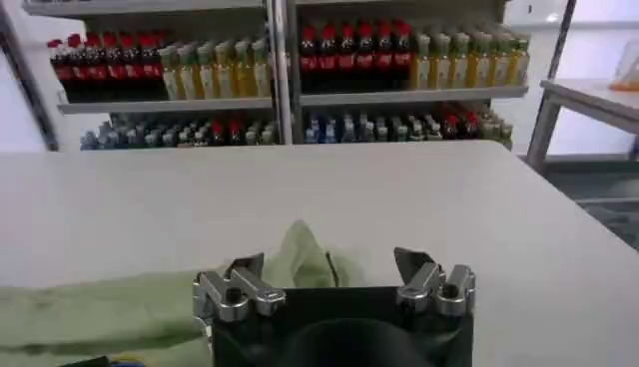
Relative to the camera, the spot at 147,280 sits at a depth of 0.34 metres.
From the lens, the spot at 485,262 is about 0.35 metres away.
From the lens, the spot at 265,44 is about 1.25 metres away.
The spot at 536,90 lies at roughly 1.72 metres from the camera.
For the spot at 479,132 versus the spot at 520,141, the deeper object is the spot at 520,141.
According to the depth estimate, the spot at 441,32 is 1.41 metres from the camera.
